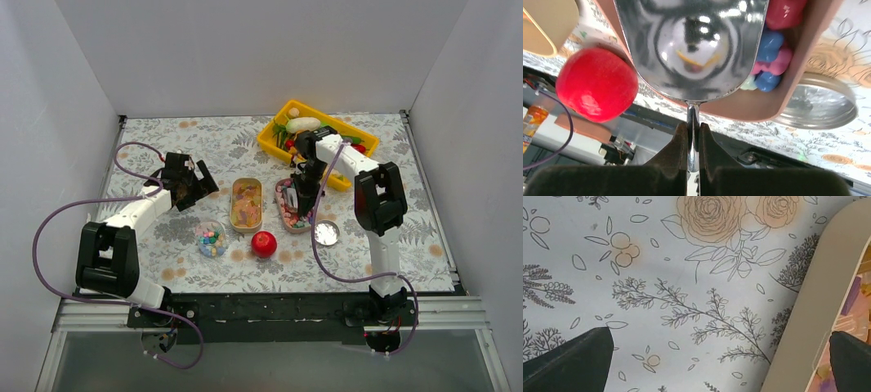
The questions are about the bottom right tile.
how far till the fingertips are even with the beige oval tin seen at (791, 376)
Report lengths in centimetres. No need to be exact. 2 centimetres
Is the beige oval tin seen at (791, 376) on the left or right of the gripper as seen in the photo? Right
